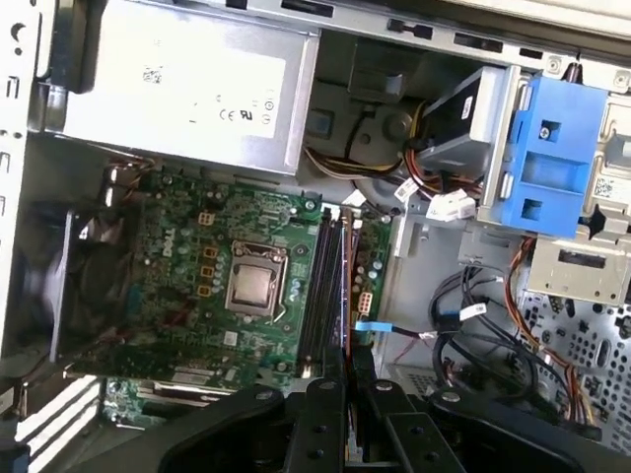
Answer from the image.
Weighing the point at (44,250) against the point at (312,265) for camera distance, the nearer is the point at (44,250).
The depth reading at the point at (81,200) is 26.2 cm.
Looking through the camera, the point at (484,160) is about 26.7 cm away.
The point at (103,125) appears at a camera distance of 21.0 cm.
